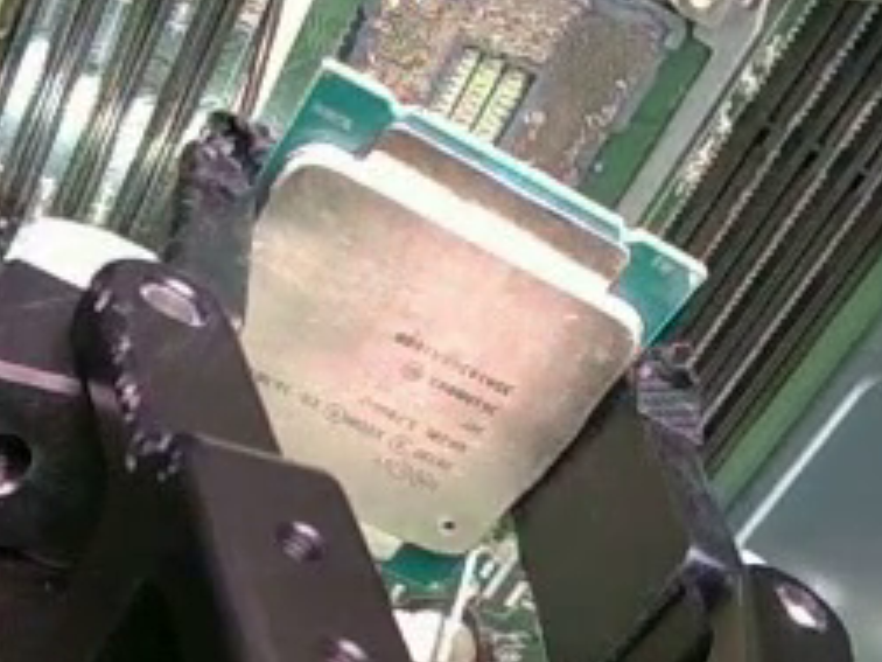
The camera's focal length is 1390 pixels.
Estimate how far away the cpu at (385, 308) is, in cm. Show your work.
True size: about 4.1 cm
Edges: (254, 231), (583, 425)
Size in pixels = sqrt((583 - 254)^2 + (425 - 231)^2) = 382 px
Depth = focal length * true size / size in pixels = 1390 * 4.1 / 382 = 14.9 cm
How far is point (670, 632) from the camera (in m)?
0.126
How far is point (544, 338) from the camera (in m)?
0.145
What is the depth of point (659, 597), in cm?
12.9
